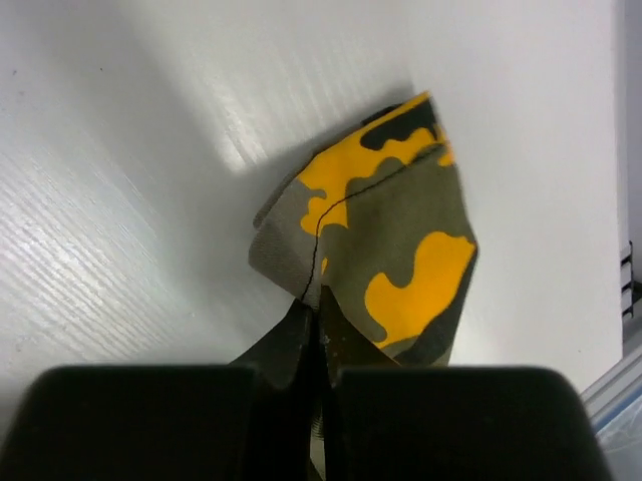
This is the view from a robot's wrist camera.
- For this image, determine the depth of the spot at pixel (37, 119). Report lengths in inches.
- Around 4 in.
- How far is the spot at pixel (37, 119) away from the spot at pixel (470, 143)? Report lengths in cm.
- Around 16 cm.
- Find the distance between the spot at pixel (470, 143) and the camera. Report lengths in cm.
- Around 17 cm.
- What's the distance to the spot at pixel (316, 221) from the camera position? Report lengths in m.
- Around 0.14 m.
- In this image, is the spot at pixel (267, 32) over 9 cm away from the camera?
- Yes.
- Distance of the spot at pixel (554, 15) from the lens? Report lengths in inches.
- Around 6 in.
